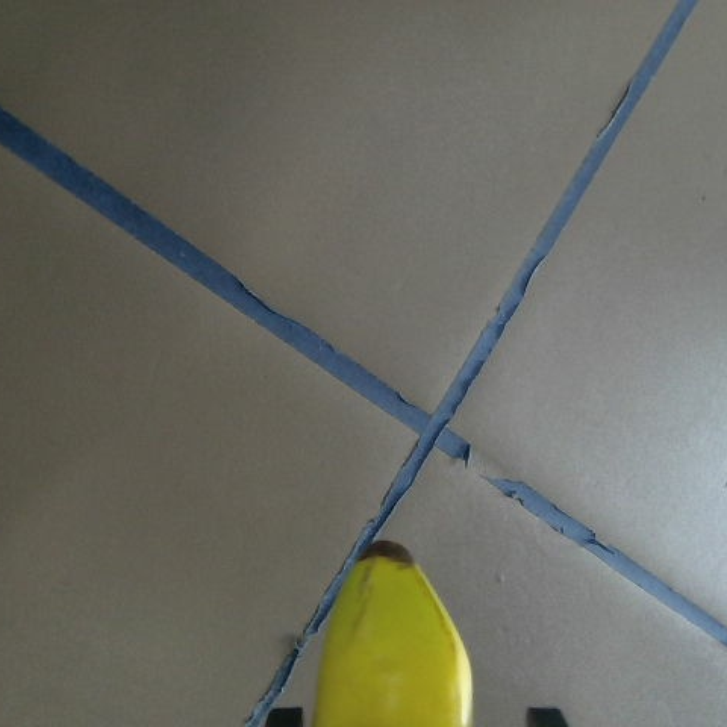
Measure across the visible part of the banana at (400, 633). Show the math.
True size ~ 3.1 cm
Endpoints: (327, 633), (458, 633)
Size in pixels = 458 - 327 = 131 px
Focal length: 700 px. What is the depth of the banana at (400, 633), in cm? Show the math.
Depth = focal length * true size / size in pixels = 700 * 3.1 / 131 = 16.6 cm
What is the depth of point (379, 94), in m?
0.28
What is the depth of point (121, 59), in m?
0.24
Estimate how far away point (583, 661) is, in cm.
38.9
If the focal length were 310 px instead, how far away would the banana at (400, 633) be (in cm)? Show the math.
Depth = focal length * true size / size in pixels = 310 * 3.1 / 131 = 7.3 cm
